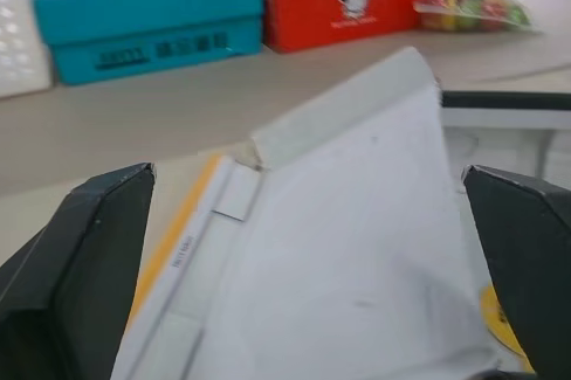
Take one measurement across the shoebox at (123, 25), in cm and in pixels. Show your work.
Real span ≈ 20.1 cm
Edge pixels: (43, 38), (262, 3)
Span in pixels = sqrt((262 - 43)^2 + (38 - 3)^2) = 222 px
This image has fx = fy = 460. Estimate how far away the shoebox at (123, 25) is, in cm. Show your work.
Depth = focal length * real span / span in pixels = 460 * 20.1 / 222 = 41.6 cm
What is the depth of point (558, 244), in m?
0.071
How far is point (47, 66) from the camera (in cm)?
40.9
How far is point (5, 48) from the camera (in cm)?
38.4
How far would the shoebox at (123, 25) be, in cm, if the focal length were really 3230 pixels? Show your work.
Depth = focal length * real span / span in pixels = 3230 * 20.1 / 222 = 292.4 cm
